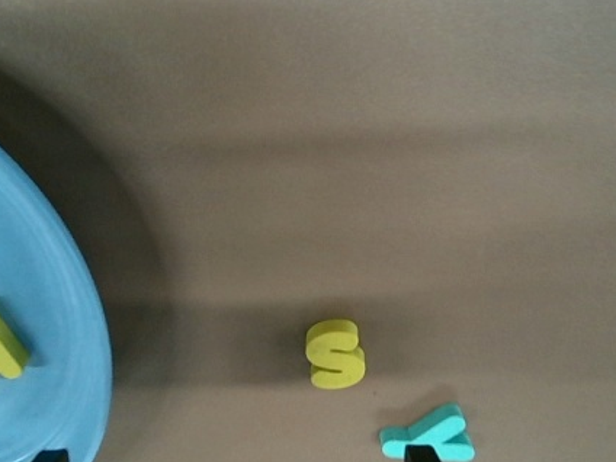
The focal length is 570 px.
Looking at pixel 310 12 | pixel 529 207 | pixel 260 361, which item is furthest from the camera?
pixel 260 361

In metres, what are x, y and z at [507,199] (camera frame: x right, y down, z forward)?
(0.062, -0.010, 0.180)

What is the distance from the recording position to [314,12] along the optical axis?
15.7 centimetres

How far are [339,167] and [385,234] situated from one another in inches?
1.08

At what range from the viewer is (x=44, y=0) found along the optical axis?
0.15 m

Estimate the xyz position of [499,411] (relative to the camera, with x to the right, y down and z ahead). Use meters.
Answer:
(0.072, 0.068, 0.215)

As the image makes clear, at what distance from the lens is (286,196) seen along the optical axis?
179 mm

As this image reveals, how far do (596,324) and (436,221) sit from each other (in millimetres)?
71

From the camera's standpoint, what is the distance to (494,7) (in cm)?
15.7

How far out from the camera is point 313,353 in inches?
7.70

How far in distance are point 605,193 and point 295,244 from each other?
0.10 meters

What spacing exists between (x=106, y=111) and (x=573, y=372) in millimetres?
184

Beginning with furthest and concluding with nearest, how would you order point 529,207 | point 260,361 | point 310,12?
point 260,361, point 529,207, point 310,12

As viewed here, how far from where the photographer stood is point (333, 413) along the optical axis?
0.21m

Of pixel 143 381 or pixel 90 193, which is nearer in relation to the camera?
pixel 90 193

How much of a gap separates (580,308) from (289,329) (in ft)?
0.33

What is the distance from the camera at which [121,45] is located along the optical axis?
0.521 ft

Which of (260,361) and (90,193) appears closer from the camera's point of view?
(90,193)

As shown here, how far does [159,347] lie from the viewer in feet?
0.66

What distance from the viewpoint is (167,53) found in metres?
0.16

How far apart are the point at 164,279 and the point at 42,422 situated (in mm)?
76

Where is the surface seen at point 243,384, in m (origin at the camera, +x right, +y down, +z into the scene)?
(-0.024, 0.057, 0.208)
